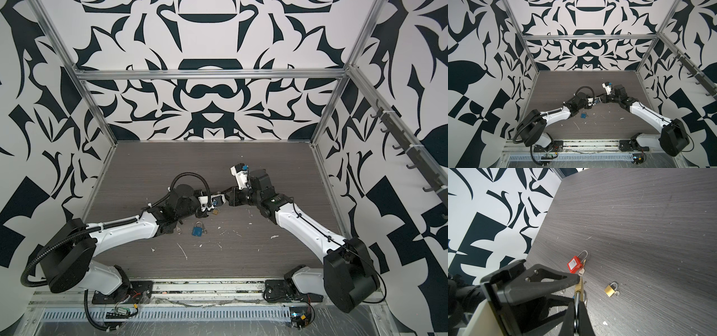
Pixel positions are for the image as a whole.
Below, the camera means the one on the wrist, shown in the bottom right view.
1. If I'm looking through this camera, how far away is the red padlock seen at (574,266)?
12.6 in.
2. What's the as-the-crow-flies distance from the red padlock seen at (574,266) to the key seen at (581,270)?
1.1 in.
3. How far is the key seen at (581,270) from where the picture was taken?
12.5 in.
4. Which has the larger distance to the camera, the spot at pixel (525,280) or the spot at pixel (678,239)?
The spot at pixel (678,239).
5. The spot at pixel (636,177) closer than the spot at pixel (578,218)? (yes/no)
Yes.
